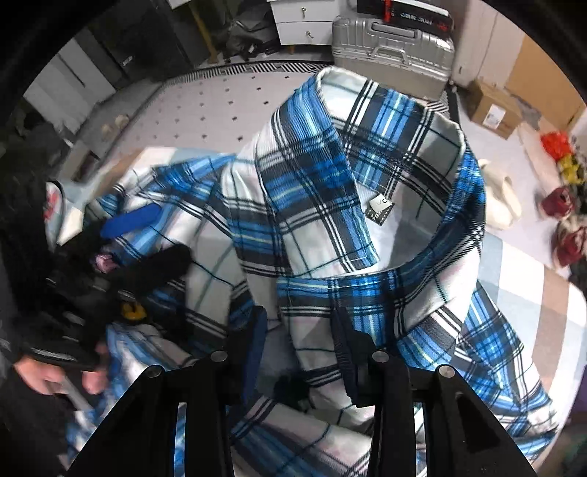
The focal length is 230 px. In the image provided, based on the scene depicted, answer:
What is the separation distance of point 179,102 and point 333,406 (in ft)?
4.398

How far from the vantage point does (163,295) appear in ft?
0.491

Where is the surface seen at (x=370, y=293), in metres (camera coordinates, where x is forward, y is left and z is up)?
(0.128, -0.041, -0.023)

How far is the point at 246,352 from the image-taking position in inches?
2.94

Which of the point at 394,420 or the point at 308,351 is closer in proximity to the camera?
the point at 394,420

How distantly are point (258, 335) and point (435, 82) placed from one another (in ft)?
3.103

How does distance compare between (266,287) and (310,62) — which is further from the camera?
(310,62)

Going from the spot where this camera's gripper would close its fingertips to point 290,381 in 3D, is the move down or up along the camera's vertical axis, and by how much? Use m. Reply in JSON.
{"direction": "down", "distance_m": 0.044}

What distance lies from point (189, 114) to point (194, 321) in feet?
3.444

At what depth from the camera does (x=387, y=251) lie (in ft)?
0.462

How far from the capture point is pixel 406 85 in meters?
0.605

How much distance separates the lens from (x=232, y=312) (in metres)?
0.141

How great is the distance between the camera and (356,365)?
0.073m

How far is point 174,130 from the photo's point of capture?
2.563 feet

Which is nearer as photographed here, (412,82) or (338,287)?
(338,287)

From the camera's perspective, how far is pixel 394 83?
62.1cm

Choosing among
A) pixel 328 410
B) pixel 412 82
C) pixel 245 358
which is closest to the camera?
pixel 245 358

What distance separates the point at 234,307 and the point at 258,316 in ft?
0.171

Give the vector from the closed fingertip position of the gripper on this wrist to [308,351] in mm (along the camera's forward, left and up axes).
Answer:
(-6, -3, -20)

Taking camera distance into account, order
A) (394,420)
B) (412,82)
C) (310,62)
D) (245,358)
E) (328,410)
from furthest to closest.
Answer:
(310,62) > (412,82) > (328,410) > (245,358) > (394,420)

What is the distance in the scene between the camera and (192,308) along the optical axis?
146 millimetres

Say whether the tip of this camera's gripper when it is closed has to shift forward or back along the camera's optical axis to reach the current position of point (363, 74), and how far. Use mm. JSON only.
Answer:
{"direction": "forward", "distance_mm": 511}

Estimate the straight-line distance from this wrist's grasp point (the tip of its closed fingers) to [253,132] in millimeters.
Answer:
741

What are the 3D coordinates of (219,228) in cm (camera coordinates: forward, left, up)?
(15.7, 5.9, 1.9)

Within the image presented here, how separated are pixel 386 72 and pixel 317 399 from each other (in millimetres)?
949

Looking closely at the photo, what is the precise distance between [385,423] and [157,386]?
0.069 m

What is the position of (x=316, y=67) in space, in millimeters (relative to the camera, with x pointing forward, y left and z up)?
(774, -72, 863)
